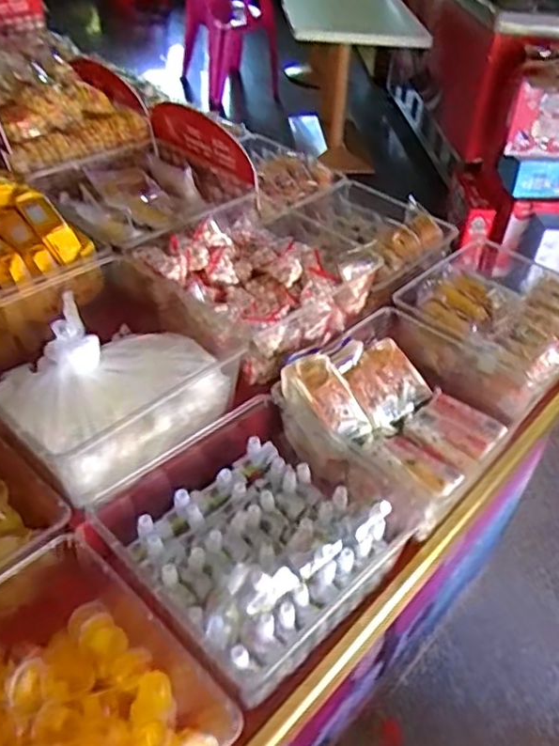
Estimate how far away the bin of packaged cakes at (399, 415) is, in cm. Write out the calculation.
Edges: (298, 353), (447, 512)
True span ≈ 33.9 cm
Span in the image = √((447 - 298)² + (512 - 353)²) = 218 px
Focal length ≈ 640 px
Distance = focal length · true span / span in the image = 640 · 33.9 / 218 = 99.5 cm
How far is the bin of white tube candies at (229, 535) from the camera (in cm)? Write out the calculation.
Edges: (174, 451), (335, 629)
True span ≈ 30.5 cm
Span in the image = √((335 - 174)² + (629 - 451)²) = 240 px
Distance = focal length · true span / span in the image = 640 · 30.5 / 240 = 81.3 cm
